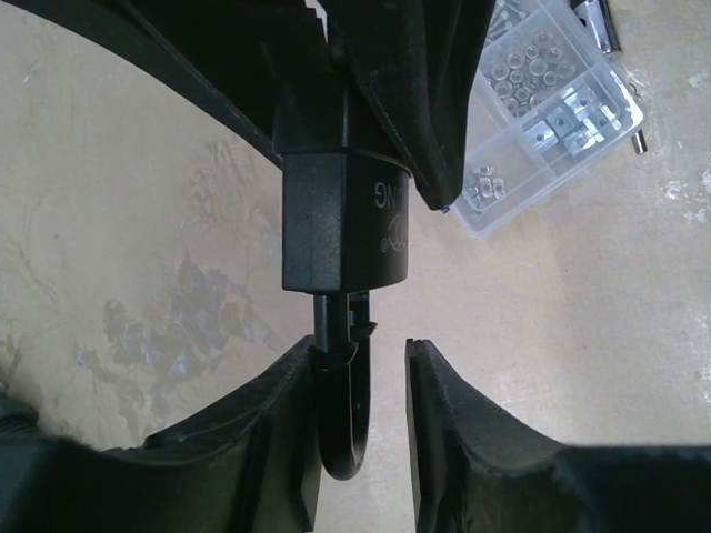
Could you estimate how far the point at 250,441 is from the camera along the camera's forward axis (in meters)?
0.074

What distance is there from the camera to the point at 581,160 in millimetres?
304

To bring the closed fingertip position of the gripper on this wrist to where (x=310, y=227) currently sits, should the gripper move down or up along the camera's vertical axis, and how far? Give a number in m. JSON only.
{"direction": "up", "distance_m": 0.034}

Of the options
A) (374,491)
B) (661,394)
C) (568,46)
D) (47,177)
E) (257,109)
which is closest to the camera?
(257,109)

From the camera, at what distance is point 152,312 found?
0.431 meters

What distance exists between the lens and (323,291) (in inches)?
4.22

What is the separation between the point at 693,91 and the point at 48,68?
53.4 cm

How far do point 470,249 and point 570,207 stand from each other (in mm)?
78

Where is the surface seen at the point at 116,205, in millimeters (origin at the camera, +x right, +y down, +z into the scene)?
(-210, -53, 439)

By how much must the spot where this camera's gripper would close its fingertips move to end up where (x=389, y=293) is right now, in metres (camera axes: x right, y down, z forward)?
(0.023, -0.004, 0.225)

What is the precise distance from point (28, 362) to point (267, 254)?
0.262 m

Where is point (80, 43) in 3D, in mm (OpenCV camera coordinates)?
(-244, -198, 444)

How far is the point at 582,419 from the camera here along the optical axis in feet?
1.107

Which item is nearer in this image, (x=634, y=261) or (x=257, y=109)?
(x=257, y=109)

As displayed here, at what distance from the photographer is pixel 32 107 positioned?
46.0 centimetres

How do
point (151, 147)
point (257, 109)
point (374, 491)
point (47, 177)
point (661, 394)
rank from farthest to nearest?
point (47, 177), point (151, 147), point (374, 491), point (661, 394), point (257, 109)

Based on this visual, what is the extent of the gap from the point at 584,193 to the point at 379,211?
0.899ft

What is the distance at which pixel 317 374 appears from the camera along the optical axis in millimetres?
117

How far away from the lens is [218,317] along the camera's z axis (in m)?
0.414

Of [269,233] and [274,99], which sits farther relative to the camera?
[269,233]

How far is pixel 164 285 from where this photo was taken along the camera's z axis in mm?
427

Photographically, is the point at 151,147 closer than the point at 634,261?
No

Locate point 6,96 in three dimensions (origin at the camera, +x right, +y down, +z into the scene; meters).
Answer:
(-0.323, -0.158, 0.467)

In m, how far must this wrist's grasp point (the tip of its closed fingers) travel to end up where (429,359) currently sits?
0.034

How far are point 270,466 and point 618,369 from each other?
0.327 metres

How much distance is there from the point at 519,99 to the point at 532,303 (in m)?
0.145

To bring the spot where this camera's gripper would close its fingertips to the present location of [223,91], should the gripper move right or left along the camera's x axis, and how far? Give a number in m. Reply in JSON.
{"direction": "left", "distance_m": 0.033}
